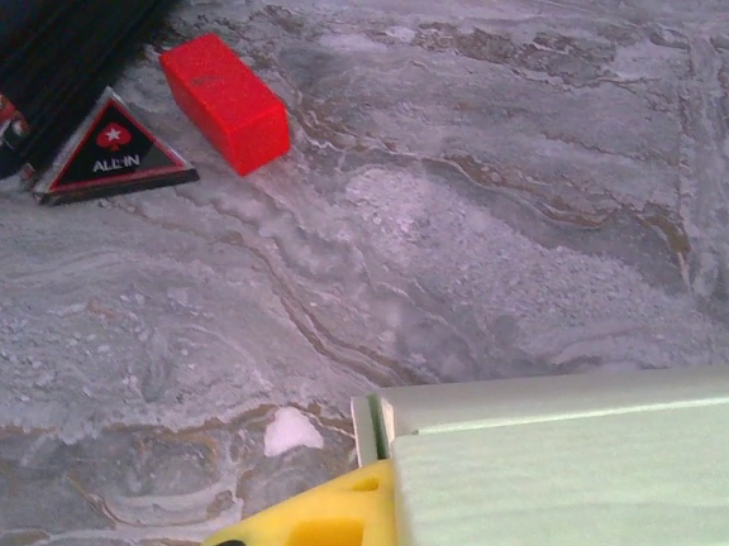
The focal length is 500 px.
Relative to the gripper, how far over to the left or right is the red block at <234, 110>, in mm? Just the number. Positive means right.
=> -73
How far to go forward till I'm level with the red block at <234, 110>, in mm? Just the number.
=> 160
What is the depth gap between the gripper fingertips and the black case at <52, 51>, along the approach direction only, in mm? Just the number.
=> 161
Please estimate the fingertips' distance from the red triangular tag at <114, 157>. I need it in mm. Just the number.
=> 213
